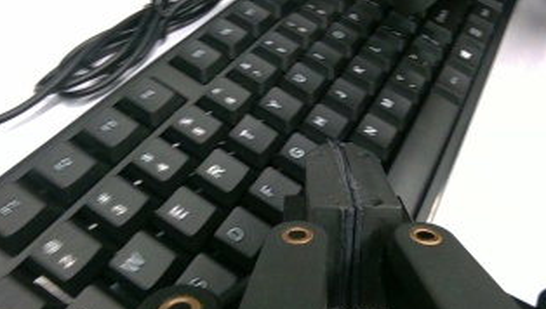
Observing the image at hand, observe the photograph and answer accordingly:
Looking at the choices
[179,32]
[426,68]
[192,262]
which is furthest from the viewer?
[179,32]

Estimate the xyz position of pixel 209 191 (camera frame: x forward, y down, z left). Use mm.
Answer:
(131, 13, 21)

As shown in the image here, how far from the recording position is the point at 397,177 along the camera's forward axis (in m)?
0.143

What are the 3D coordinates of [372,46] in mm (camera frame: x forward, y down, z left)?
(182, -54, -49)

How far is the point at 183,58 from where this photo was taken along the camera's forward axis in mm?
159

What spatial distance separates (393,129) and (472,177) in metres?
0.049

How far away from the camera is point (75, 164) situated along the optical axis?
0.419 ft

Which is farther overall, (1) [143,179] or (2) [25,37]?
(2) [25,37]

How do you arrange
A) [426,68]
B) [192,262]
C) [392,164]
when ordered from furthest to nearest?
[426,68]
[392,164]
[192,262]

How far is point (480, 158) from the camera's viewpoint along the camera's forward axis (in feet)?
0.578

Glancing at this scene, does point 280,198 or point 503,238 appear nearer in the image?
point 280,198

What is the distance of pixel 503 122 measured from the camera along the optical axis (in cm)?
19.2

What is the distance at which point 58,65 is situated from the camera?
173 millimetres

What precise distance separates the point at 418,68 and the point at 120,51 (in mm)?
138

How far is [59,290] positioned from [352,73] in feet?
0.442

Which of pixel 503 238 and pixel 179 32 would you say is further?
pixel 179 32

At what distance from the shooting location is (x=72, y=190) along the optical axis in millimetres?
124

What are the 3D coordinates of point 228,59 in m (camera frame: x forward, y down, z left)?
(0.168, -0.042, 0.019)

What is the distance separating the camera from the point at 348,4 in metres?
0.202

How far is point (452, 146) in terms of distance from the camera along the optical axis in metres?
0.160

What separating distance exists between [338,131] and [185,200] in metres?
0.065

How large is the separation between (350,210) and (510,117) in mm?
172

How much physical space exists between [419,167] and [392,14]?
0.316ft
